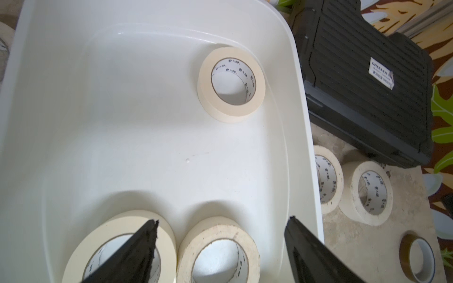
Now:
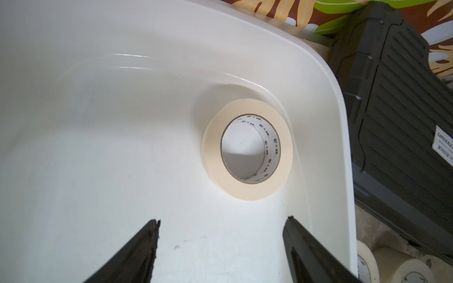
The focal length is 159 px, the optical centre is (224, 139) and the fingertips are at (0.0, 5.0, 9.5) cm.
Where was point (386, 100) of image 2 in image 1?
[328, 39]
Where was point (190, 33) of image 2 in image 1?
out of view
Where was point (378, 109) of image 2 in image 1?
[323, 45]
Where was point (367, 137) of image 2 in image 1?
[316, 64]
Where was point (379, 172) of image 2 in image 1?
[327, 87]
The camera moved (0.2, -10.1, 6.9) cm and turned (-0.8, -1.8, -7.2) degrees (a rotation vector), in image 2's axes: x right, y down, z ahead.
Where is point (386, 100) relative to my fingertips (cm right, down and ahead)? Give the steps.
In image 1: (328, 39)
Lens distortion: small, but non-square pixels can throw off triangulation
Depth by eye ≈ 21.4 cm
Right of the camera ≈ 21.9 cm
Down from the camera ≈ -4.8 cm
Offset = (right, down, depth) - fingertips = (21.9, -4.8, 21.4) - (0.0, 5.0, 9.5) = (21.9, -9.8, 11.9) cm
Would closing now pinch that exact spot? no
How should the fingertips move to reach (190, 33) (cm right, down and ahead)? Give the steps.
In image 1: out of view, so can't triangulate
Depth by eye ≈ 16.4 cm
Right of the camera ≈ -3.6 cm
Down from the camera ≈ -10.2 cm
Offset = (right, down, depth) - fingertips = (-3.6, -10.2, 16.4) - (0.0, 5.0, 9.5) = (-3.6, -15.2, 6.9) cm
Would closing now pinch that exact spot? no
